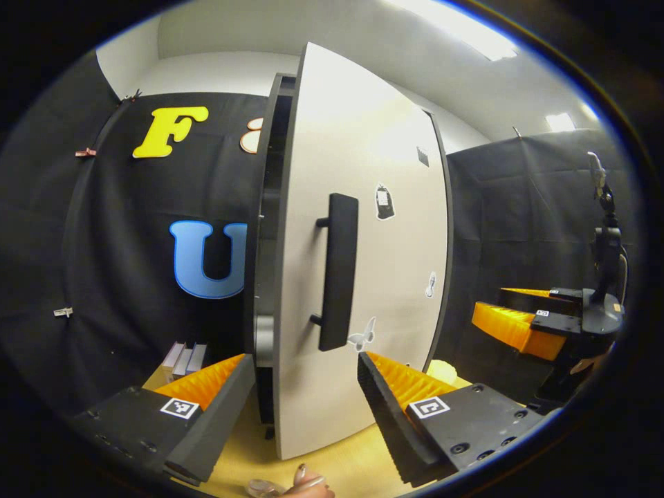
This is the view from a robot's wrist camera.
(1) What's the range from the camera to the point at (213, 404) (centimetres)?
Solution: 6.8 cm, roughly.
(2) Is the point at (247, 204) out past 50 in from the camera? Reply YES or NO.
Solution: NO
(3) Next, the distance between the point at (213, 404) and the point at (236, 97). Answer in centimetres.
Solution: Roughly 120.9 cm in a straight line.
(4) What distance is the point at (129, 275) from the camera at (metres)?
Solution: Roughly 0.523 m.
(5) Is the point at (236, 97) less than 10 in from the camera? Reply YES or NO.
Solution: NO
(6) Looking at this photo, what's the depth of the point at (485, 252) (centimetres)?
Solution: About 111.7 cm.
